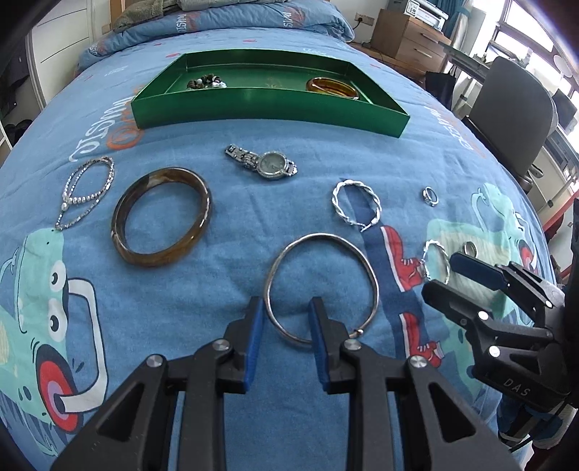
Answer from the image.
the watch @ (267, 165) z-depth: 15.6 centimetres.
the surface at (98, 285) z-depth: 10.6 centimetres.
the green tray @ (253, 109) z-depth: 18.3 centimetres.
the surface at (170, 84) z-depth: 22.2 centimetres.
the surface at (106, 228) z-depth: 12.3 centimetres.
